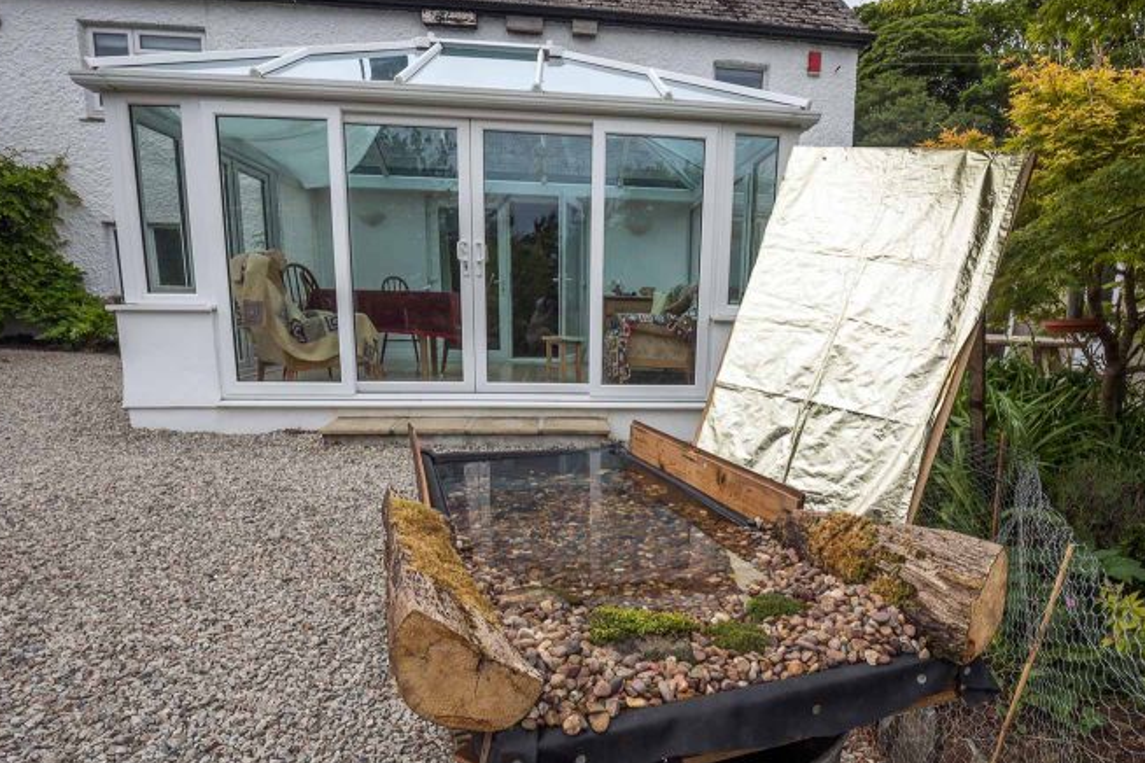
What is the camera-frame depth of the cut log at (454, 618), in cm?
101.3
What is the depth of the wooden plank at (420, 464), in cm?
231.2
